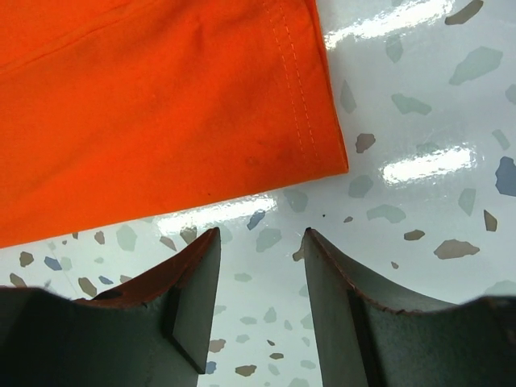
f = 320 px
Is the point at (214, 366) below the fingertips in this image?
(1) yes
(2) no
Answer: 1
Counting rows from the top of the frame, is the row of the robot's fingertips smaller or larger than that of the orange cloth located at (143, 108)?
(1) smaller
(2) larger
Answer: 2
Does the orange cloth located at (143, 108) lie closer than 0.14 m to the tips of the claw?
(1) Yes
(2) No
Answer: 1
